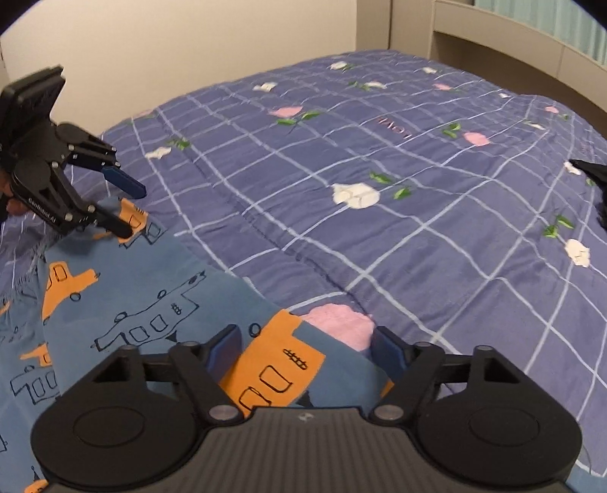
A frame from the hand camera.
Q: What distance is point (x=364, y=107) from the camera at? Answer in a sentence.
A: Point (x=364, y=107) is at a depth of 0.401 meters.
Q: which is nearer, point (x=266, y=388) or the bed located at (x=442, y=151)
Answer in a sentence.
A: Of point (x=266, y=388) and the bed located at (x=442, y=151), the lower depth value goes to point (x=266, y=388).
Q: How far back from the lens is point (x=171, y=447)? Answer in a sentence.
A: The z-distance from the camera to point (x=171, y=447) is 0.042 meters.
